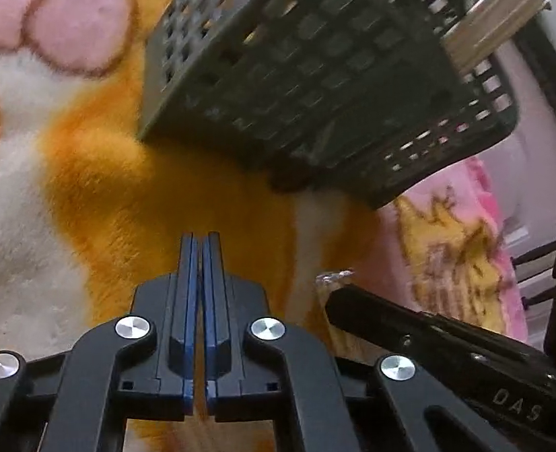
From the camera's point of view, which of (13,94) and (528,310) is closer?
(13,94)

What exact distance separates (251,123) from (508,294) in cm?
40.9

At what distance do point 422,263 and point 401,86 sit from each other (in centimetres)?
16.8

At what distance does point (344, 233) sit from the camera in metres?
0.243

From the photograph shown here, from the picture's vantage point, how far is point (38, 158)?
0.130 m

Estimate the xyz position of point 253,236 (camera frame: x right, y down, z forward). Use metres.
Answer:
(-0.011, 0.005, 0.192)

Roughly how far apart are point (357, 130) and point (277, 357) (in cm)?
14.4

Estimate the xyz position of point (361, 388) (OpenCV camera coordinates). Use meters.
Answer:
(0.018, 0.033, 0.079)

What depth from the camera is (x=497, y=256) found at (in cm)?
44.1

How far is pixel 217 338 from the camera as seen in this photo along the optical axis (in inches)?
3.35

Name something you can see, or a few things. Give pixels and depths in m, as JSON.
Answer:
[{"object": "dark slotted basket", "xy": [307, 56], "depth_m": 0.143}]

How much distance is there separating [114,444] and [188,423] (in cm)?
8.7

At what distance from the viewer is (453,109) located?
18.6 cm

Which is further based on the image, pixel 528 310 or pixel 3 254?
pixel 528 310

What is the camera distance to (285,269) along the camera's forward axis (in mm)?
200

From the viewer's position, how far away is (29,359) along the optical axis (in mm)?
109

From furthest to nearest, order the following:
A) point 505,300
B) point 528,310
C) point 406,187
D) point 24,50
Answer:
1. point 528,310
2. point 505,300
3. point 406,187
4. point 24,50

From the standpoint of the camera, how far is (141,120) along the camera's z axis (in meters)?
0.168
